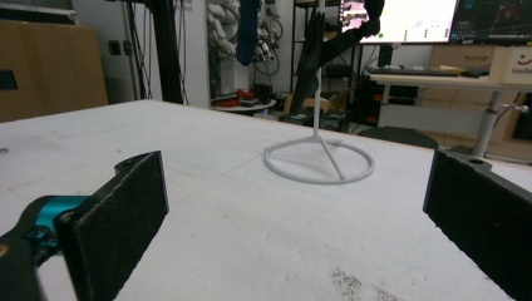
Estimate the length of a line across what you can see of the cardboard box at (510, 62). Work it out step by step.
True span ≈ 14.4 cm
Edges: (510, 48), (510, 83)
Span in the image = 83 - 48 = 35 px
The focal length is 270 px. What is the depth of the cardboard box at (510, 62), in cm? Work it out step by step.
Distance = focal length · true span / span in the image = 270 · 14.4 / 35 = 111.1 cm
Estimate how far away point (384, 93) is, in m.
1.690
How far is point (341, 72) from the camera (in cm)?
293.4
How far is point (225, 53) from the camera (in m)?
2.934
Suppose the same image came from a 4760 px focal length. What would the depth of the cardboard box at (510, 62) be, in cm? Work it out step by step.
Distance = focal length · true span / span in the image = 4760 · 14.4 / 35 = 1958.4 cm
